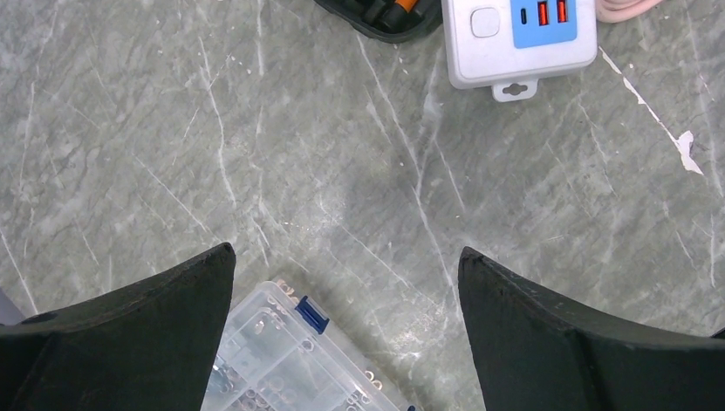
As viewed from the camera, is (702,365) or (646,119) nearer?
(702,365)

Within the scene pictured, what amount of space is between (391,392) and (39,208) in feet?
1.107

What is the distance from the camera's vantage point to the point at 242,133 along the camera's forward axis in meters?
0.296

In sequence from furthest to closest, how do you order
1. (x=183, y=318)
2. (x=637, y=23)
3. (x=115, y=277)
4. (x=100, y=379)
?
(x=115, y=277)
(x=637, y=23)
(x=183, y=318)
(x=100, y=379)

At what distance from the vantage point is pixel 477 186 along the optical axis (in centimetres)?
28.1

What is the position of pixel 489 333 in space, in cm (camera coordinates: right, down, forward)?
(3.8, 3.8, 11.1)

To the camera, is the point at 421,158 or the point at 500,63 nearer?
the point at 500,63

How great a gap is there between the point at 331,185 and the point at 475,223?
0.113 m

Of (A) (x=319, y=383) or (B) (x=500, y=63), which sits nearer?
(B) (x=500, y=63)

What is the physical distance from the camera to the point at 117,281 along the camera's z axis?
0.324m

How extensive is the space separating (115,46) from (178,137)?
0.087 m

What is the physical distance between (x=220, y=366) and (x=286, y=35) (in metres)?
0.262

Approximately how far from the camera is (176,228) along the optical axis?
0.312 m

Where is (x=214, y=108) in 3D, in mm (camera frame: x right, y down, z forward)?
(-117, -76, 296)

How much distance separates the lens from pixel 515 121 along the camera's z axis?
0.272 meters

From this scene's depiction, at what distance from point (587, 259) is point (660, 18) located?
0.172 metres

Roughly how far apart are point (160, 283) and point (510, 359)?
3.69 inches

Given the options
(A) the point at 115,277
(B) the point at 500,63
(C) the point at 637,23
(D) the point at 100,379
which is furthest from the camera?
(A) the point at 115,277

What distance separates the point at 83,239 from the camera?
1.059ft

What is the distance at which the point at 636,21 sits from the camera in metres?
0.256

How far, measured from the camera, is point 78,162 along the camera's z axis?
1.030 ft

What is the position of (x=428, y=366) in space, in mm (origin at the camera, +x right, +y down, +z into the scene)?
(54, 130, 302)

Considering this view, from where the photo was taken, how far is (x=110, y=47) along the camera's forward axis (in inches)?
11.75
